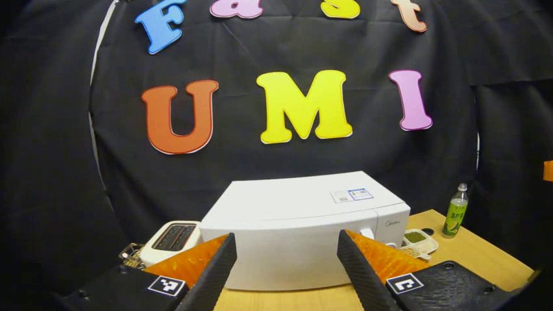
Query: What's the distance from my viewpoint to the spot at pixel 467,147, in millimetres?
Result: Roughly 623 millimetres from the viewpoint.
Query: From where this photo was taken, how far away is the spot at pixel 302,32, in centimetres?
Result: The depth is 69.7 centimetres.
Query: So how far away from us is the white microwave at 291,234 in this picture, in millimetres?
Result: Depth: 326 millimetres.
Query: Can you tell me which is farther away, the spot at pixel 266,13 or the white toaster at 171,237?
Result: The spot at pixel 266,13, it's more distant.
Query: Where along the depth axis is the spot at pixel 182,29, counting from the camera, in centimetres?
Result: About 63.9 centimetres from the camera.
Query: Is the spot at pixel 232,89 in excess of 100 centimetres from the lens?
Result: No
